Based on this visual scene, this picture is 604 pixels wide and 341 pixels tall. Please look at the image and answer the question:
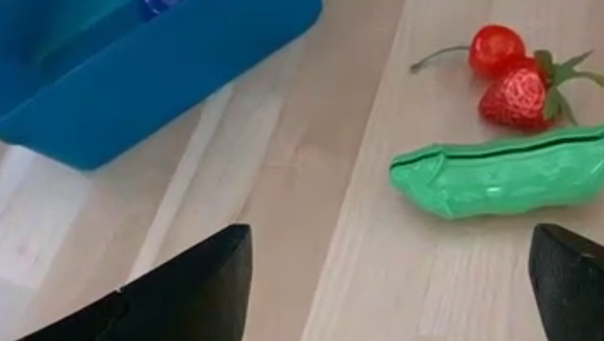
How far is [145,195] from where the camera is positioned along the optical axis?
281 millimetres

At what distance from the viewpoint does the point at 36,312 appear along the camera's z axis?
265mm

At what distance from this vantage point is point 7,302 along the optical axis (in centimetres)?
27.5

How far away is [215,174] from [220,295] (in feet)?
0.613

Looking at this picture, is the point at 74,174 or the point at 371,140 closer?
the point at 371,140

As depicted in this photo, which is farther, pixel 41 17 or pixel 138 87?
pixel 41 17

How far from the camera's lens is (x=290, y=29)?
29.7 centimetres

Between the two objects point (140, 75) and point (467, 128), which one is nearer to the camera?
point (467, 128)

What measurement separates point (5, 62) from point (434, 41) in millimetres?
247

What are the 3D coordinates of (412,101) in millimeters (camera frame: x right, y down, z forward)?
(53, -33, 261)

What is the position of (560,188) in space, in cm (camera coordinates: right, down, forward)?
(9.8, 0.7, 20.2)

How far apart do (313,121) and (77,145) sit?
0.391 ft

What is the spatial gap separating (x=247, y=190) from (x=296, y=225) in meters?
0.032

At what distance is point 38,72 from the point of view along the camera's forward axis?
1.162 ft

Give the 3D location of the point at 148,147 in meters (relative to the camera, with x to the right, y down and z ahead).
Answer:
(-0.081, -0.012, 0.301)

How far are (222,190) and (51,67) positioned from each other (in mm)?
166

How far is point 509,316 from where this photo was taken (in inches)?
8.02

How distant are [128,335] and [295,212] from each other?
185mm

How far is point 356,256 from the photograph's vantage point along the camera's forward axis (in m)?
0.232

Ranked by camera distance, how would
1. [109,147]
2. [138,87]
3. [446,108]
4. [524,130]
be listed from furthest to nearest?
[109,147], [138,87], [446,108], [524,130]

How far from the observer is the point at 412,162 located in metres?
0.218

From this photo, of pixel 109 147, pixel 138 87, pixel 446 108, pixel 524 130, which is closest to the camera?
pixel 524 130

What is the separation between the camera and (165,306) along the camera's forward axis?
0.072 meters
